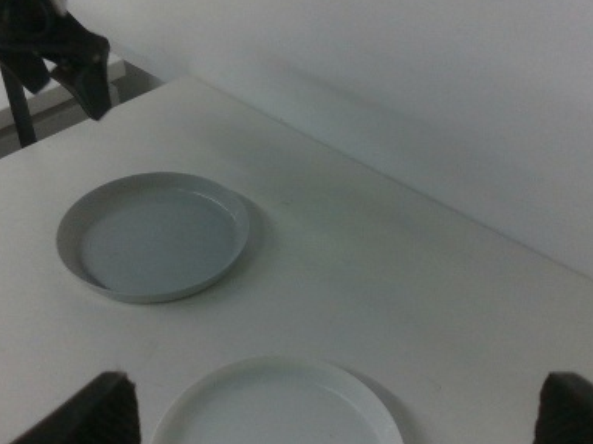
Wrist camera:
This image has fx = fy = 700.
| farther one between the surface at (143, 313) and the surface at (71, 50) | the surface at (143, 313) |
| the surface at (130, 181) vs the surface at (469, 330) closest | the surface at (469, 330) |
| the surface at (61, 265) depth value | 26 inches |
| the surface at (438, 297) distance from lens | 25 inches |
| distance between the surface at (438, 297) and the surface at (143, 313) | 11 inches |
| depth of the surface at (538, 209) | 27 inches |
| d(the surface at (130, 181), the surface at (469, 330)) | 15 inches |
